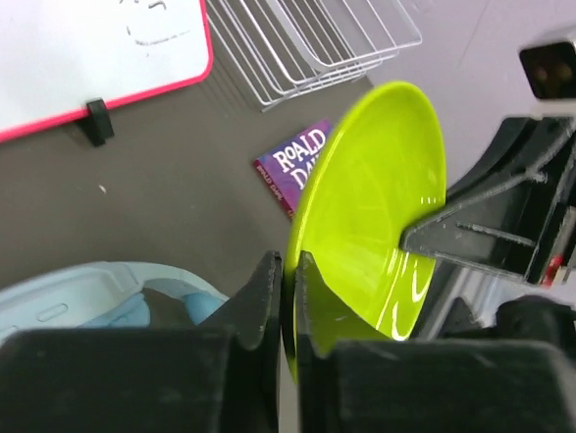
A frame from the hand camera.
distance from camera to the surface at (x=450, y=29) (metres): 0.606
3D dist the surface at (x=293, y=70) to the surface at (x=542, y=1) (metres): 0.361
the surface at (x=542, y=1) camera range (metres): 0.530
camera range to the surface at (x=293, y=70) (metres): 0.529
